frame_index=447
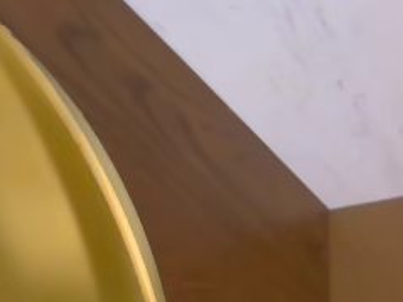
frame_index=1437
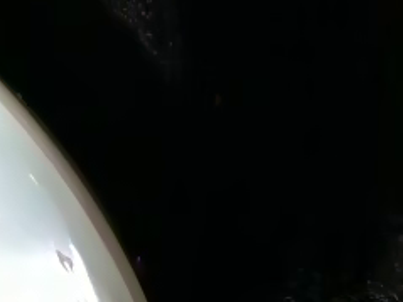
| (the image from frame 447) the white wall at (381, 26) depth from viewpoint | 56.5 centimeters |
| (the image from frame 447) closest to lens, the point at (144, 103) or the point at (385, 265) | the point at (144, 103) |
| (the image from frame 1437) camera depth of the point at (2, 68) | 9.4 centimeters |
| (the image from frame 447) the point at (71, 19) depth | 48.2 centimeters |
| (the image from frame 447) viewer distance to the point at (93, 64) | 49.0 centimeters |
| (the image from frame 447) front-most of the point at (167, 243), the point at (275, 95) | the point at (167, 243) |
